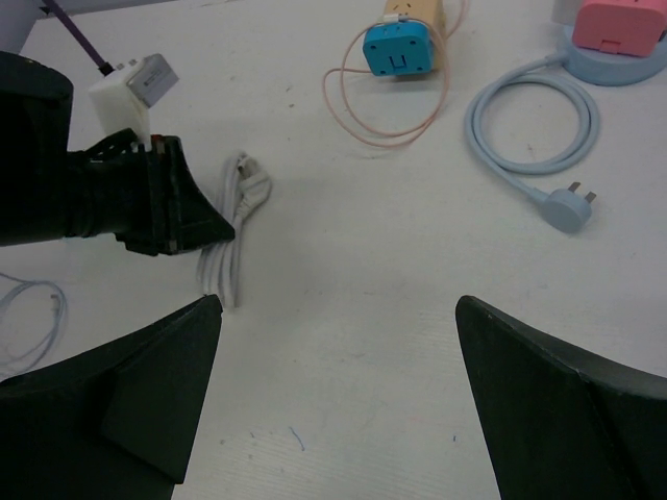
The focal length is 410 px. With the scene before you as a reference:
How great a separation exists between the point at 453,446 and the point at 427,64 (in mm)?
354

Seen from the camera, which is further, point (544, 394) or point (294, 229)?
point (294, 229)

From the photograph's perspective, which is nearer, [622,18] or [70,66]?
[622,18]

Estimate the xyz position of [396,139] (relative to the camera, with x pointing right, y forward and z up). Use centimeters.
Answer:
(5.8, 43.3, 12.4)

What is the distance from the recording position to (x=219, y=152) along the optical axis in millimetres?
499

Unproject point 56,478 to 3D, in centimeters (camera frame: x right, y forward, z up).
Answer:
(-4.7, 6.6, -3.6)

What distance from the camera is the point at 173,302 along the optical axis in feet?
1.464

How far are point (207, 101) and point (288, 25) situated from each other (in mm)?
147

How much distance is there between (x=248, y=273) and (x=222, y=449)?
0.559 ft

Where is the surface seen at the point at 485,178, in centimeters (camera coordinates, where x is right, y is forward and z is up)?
(13.7, 39.1, 7.4)

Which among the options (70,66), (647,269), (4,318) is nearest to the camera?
(647,269)

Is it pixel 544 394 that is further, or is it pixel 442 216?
pixel 442 216

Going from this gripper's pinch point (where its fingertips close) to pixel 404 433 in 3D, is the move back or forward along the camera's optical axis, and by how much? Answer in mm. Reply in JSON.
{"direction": "forward", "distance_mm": 188}

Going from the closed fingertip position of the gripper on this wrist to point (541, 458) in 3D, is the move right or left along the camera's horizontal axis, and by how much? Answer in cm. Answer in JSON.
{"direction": "right", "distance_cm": 4.4}

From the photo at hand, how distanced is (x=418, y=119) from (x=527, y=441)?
390 millimetres

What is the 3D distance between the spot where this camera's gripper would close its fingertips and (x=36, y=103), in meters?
0.211

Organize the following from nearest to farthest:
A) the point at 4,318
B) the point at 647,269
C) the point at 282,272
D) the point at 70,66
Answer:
the point at 647,269 → the point at 282,272 → the point at 4,318 → the point at 70,66

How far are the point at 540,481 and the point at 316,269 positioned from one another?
33.1 cm

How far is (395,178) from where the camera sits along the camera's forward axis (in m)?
0.418

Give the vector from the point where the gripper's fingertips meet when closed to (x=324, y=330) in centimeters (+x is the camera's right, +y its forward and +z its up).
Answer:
(-1.5, 23.8, -5.2)

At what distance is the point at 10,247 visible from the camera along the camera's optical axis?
55.4 centimetres

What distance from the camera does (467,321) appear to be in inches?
5.42

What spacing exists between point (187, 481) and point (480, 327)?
0.366 metres

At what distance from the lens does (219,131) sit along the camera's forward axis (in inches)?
20.12

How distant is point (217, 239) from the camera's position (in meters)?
0.400

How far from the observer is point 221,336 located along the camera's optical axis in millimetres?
416

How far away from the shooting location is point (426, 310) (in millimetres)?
366
